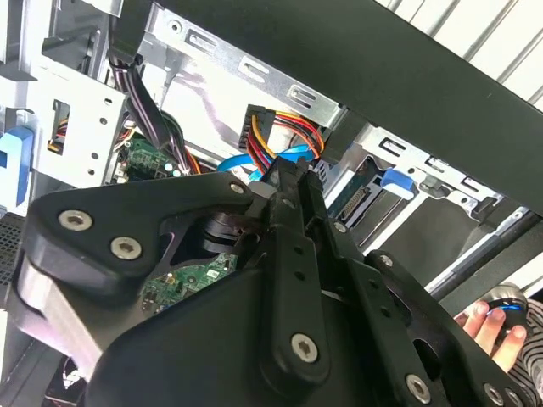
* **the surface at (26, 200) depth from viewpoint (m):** 0.18
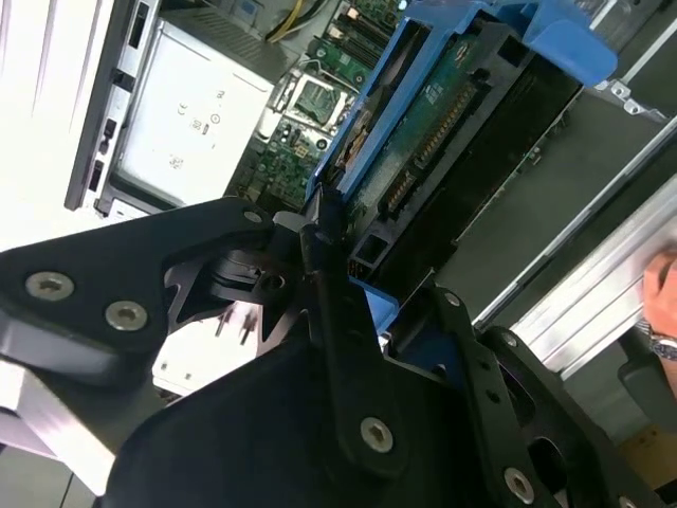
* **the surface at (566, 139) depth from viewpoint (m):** 0.39
